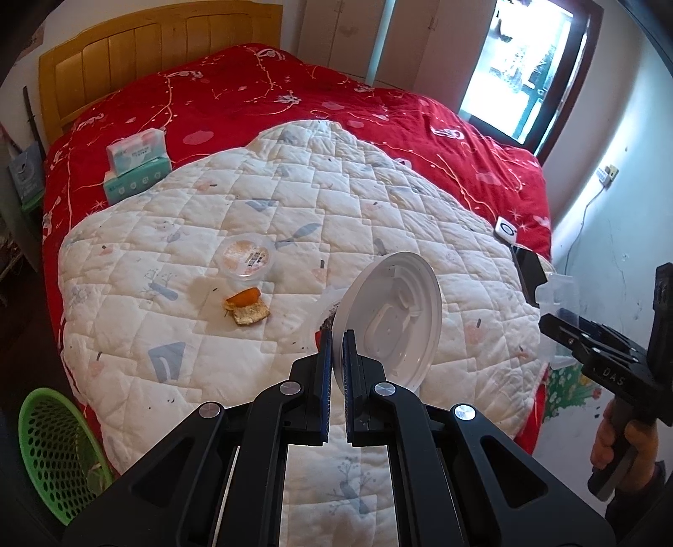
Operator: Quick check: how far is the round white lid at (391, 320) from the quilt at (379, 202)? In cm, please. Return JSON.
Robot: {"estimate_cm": 35.0}
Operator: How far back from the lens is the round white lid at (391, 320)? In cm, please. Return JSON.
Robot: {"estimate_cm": 15.3}
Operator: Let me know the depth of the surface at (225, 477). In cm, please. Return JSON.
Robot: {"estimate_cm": 4.8}
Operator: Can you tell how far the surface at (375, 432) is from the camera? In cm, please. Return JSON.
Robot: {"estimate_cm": 6.2}
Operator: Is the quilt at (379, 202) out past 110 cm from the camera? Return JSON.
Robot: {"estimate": false}
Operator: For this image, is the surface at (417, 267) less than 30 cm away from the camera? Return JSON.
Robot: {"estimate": true}
